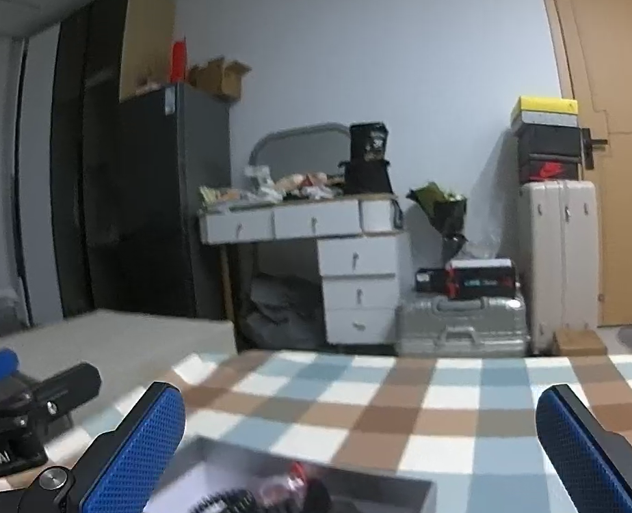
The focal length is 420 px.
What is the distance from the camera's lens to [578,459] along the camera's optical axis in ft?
0.24

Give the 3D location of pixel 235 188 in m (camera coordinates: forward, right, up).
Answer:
(2.249, -0.440, 0.366)

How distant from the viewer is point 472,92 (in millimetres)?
1920

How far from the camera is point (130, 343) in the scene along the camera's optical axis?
0.62 m

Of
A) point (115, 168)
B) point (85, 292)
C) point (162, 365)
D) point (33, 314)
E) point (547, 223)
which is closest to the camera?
point (162, 365)

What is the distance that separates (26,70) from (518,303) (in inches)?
143.24

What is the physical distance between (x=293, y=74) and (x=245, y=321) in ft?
4.55

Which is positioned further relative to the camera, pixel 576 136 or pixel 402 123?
pixel 402 123

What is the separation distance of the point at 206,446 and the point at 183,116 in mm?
2006

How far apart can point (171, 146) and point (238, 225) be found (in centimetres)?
55.9

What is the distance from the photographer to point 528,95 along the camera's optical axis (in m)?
1.82

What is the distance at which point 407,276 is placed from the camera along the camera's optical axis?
6.057 feet

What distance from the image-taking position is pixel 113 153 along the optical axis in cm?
224.5

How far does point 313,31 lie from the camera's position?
85.95 inches

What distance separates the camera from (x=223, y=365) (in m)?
0.63

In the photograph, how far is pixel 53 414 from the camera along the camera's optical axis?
0.488 ft

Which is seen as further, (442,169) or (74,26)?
(74,26)

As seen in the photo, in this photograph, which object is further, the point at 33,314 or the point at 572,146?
the point at 33,314

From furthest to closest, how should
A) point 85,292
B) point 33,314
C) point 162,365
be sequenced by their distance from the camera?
point 33,314 > point 85,292 > point 162,365

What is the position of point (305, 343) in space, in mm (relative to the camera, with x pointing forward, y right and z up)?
(1961, -53, -411)

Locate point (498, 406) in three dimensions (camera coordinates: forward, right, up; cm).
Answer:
(41.0, 19.7, -16.6)

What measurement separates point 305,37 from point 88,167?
60.46 inches

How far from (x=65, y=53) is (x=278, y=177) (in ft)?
6.30
